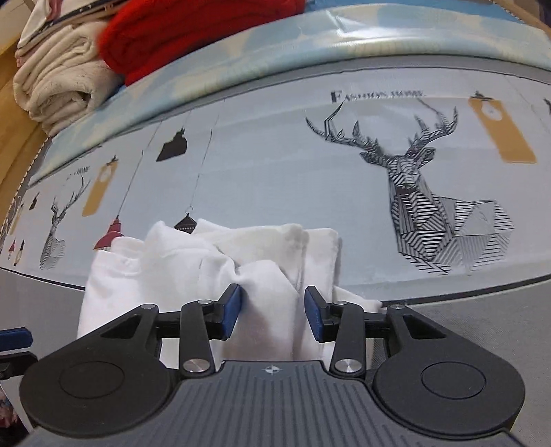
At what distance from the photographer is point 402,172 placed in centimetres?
22.0

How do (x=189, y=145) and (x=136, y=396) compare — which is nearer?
(x=136, y=396)

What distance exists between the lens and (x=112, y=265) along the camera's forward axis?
0.198 metres

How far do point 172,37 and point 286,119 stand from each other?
0.514 metres

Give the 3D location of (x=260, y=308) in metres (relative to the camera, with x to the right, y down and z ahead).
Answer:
(-0.007, 0.044, 0.140)

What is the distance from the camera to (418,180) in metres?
0.211

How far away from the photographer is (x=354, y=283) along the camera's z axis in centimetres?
19.0

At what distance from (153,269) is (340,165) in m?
0.194

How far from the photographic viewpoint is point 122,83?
653 mm

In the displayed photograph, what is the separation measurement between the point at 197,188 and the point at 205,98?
8.53 inches

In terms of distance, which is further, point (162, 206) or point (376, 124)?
point (162, 206)

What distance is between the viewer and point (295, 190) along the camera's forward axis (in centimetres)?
24.8

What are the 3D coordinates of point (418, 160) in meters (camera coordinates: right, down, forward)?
(0.144, -0.070, 0.220)

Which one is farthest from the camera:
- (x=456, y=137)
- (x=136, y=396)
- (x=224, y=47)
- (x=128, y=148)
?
(x=224, y=47)

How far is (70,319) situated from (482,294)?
1.580 feet

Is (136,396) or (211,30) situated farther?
(211,30)

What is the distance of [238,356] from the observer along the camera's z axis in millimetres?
136

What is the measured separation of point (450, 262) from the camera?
6.71 inches

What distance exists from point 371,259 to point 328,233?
42mm

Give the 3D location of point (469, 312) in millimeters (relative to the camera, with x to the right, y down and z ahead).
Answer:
(149, 62, 147)

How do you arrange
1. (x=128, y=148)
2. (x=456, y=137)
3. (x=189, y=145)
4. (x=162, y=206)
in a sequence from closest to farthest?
(x=456, y=137) < (x=162, y=206) < (x=189, y=145) < (x=128, y=148)

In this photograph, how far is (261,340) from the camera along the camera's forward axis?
137 mm

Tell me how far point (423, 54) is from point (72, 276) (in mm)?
671
